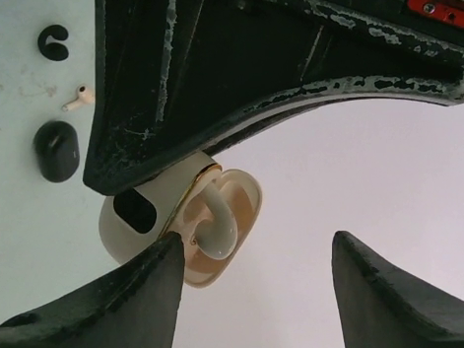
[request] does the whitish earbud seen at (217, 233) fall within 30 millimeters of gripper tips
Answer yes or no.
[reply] yes
